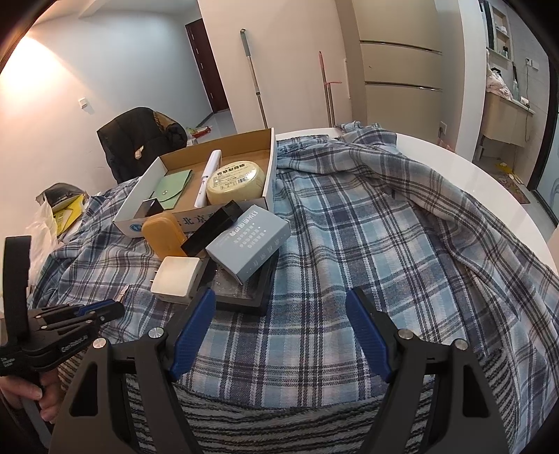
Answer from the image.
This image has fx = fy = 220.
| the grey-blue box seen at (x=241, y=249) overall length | 63 millimeters |
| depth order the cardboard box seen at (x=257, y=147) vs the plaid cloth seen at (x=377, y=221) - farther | The cardboard box |
